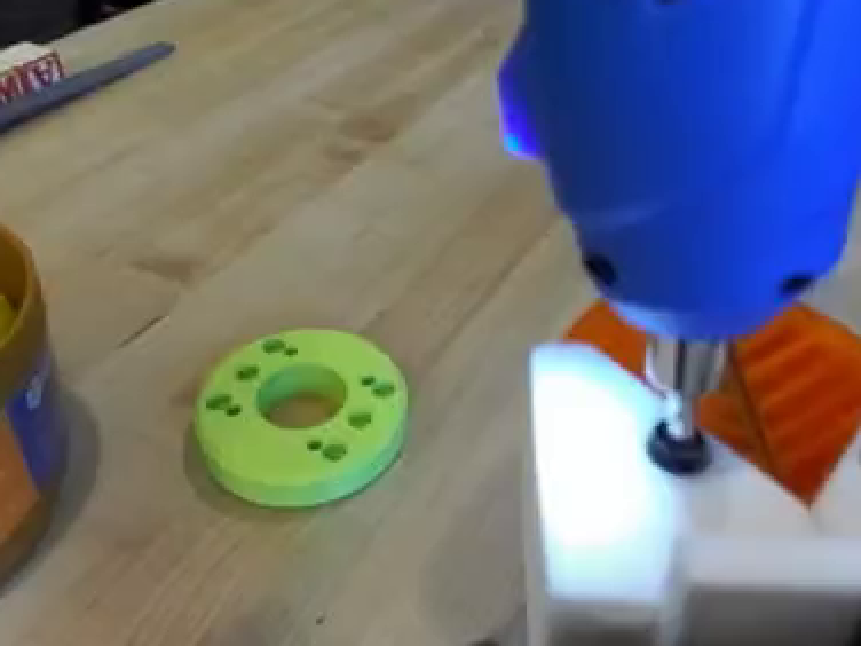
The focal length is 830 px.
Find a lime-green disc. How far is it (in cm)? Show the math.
Location: (287, 466)
Opposite edges: (195, 419), (404, 419)
Apparent span = 404 - 195 = 209 px
Real span ~ 8.5 cm
Depth = focal length * real span / apparent span = 830 * 8.5 / 209 = 33.8 cm
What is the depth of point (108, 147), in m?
0.547
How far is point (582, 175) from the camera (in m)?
0.099
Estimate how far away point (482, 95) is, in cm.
64.0
